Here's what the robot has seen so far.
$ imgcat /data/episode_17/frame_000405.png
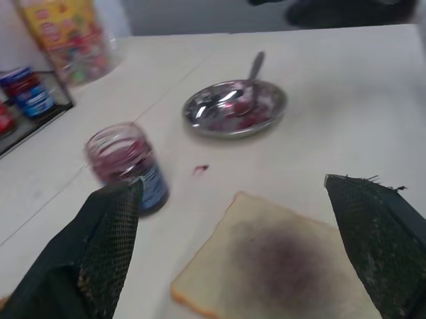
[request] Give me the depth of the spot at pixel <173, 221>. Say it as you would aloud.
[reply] twenty-five centimetres
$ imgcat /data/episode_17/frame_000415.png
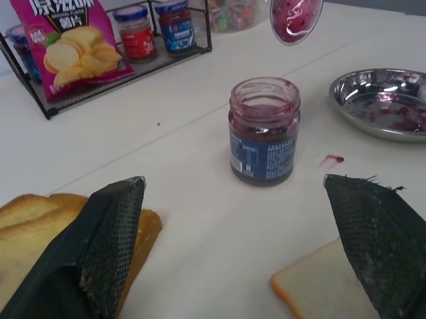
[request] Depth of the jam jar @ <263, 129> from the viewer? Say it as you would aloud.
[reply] nineteen centimetres
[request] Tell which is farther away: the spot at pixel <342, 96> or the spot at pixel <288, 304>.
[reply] the spot at pixel <342, 96>
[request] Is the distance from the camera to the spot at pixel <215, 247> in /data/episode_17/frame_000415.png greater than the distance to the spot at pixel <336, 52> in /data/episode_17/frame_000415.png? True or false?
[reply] false
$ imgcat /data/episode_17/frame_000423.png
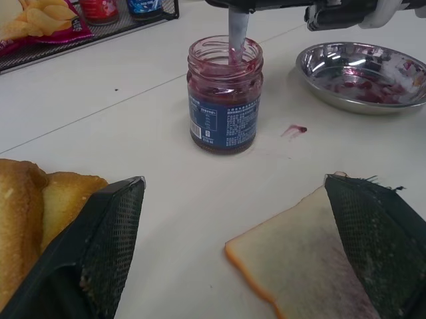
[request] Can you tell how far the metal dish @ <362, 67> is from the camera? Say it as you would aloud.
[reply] thirty-one centimetres
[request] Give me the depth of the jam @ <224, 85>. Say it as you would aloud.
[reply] eighteen centimetres
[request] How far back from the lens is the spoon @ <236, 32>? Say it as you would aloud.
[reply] eighteen centimetres
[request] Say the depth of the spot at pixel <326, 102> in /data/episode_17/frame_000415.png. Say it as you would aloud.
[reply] thirty-two centimetres
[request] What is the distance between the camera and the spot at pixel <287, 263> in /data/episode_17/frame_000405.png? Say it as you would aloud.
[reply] nineteen centimetres
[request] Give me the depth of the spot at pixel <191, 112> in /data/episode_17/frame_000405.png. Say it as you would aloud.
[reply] thirty-six centimetres
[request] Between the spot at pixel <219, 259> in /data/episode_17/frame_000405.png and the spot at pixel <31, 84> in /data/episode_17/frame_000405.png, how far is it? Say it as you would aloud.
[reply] forty-three centimetres
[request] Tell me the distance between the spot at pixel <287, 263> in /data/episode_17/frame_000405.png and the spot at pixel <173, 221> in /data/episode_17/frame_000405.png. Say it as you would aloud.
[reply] eleven centimetres
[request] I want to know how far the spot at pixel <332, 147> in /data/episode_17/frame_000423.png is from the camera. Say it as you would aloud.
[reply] twenty-three centimetres
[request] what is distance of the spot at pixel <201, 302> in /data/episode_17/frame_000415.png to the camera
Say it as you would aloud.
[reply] sixteen centimetres
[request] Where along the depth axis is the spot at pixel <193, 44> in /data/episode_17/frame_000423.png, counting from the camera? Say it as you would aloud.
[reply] eighteen centimetres
